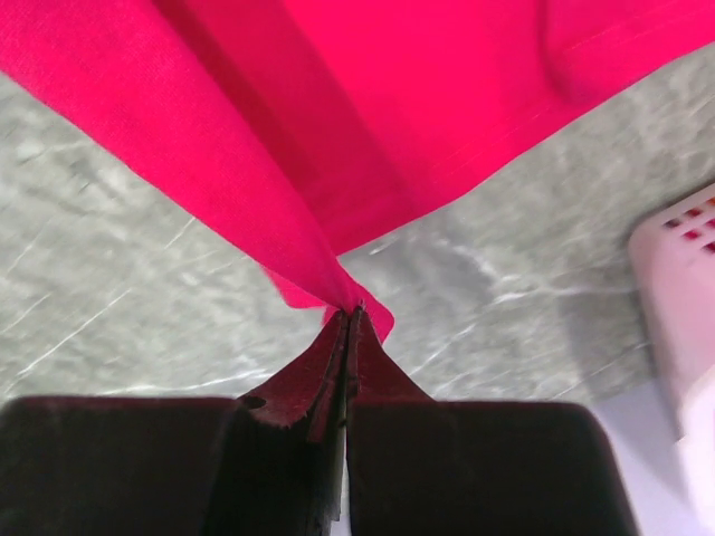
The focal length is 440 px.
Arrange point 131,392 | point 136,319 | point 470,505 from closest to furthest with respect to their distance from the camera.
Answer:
point 470,505, point 136,319, point 131,392

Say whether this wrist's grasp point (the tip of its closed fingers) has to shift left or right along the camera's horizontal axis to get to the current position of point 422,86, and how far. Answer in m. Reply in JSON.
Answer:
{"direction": "right", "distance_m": 0.027}

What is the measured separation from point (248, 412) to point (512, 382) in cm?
31.7

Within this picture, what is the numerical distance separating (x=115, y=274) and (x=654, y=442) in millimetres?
414

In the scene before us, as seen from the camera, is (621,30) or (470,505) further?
(621,30)

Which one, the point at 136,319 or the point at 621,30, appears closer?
the point at 621,30

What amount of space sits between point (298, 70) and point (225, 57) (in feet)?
0.085

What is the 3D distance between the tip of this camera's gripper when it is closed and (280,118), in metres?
0.083

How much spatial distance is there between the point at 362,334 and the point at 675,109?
0.622ft

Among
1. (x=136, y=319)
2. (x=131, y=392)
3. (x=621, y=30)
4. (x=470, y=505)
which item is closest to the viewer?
(x=470, y=505)

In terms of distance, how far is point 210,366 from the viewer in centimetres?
25.7

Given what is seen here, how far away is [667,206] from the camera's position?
23.9 centimetres

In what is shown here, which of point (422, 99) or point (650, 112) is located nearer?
point (422, 99)

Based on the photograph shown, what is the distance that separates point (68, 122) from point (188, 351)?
13.2 centimetres

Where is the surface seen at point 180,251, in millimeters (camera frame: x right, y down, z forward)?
(-86, -7, 204)

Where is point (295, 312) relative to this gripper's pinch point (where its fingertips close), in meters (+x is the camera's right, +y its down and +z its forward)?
(-0.033, 0.007, 0.091)

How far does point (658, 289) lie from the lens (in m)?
0.213

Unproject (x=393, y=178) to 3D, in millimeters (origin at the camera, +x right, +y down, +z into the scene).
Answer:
(12, -39, 195)

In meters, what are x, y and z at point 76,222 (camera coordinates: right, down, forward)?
(-0.124, -0.018, 0.186)

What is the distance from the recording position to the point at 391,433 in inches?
1.27

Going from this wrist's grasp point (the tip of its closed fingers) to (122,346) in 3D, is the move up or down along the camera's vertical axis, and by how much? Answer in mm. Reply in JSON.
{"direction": "down", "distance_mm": 25}

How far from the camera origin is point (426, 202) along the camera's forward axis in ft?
0.677

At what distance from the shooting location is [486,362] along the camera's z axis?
0.989 ft

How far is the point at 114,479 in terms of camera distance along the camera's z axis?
0.030 meters

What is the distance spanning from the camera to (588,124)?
0.652 feet

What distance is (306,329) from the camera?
25.1 cm

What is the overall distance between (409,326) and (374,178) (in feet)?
0.346
